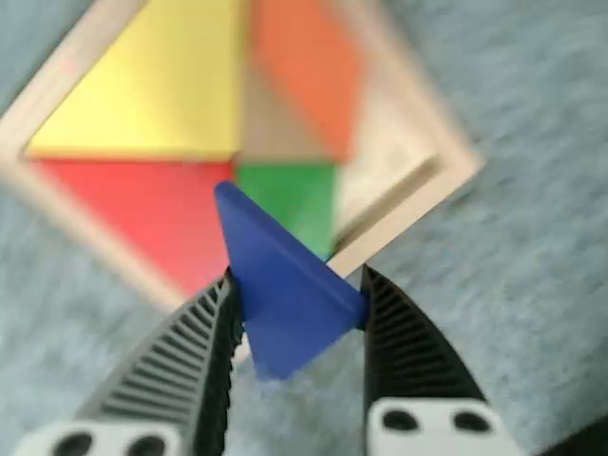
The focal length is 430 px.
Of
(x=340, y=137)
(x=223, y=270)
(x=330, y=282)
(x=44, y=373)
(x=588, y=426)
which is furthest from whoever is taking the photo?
(x=588, y=426)

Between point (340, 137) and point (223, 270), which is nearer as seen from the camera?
point (340, 137)

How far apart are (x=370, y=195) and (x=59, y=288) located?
13.3cm

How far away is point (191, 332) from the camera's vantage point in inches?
3.86

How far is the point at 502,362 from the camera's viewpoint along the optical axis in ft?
0.650

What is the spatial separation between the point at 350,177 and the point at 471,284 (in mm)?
71

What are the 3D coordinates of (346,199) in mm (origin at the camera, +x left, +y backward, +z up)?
(-16, -160, 11)

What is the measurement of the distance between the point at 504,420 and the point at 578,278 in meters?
0.083

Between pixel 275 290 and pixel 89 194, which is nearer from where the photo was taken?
pixel 275 290

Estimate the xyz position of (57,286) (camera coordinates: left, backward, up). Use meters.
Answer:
(0.102, -0.179, -0.023)

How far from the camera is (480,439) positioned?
0.070 m

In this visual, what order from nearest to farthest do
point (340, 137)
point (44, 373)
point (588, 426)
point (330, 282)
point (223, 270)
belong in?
1. point (330, 282)
2. point (340, 137)
3. point (223, 270)
4. point (44, 373)
5. point (588, 426)

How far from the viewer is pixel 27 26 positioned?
137 mm

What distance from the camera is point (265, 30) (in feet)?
0.438

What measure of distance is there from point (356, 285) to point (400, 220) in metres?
0.035

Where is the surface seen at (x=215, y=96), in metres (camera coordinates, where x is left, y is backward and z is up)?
(0.029, -0.142, 0.044)

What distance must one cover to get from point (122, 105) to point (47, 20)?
34 millimetres

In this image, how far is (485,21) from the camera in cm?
13.4

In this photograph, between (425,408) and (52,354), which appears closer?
(425,408)

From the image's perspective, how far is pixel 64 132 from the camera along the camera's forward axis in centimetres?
14.7

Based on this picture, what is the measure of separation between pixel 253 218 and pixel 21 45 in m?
0.103

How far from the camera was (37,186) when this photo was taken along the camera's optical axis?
0.160 meters

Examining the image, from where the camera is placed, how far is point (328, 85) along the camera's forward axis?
14.1cm
